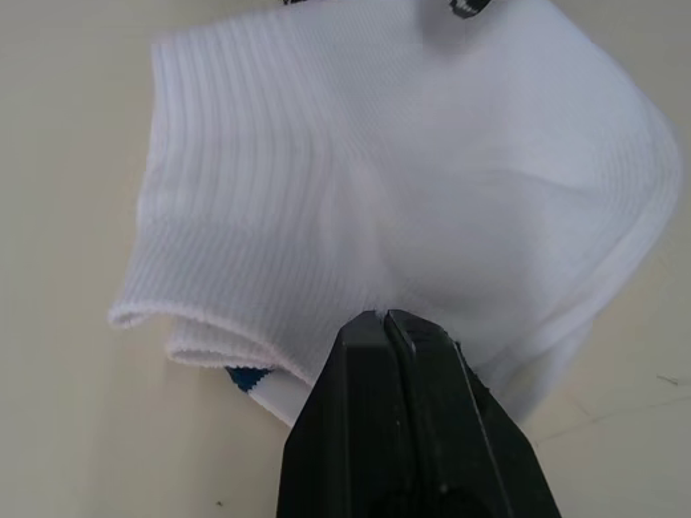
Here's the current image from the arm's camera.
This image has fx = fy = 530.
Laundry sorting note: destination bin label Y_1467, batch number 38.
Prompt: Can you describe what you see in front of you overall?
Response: A piece of white ribbed clothing lies on a plain, pale beige surface, with my dark gripper reaching in from the bottom edge. A small dark blue patch shows underneath the fabric, and there are a few tiny dark specks on the surface.

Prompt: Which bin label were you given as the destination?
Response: The destination bin label is Y_1467.

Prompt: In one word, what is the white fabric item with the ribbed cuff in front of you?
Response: Sock

Prompt: How much farther from the viewer is the white socks located at x=405, y=172 than the point at x=287, y=477?
Response: 0.045 m

Prompt: How far away from the viewer does the point at x=249, y=146 sit?
Response: 0.108 m

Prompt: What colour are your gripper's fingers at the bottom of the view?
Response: Black

Prompt: Measure the white socks located at x=405, y=172 to the point at x=316, y=343, straight line.
Response: 0.040 m

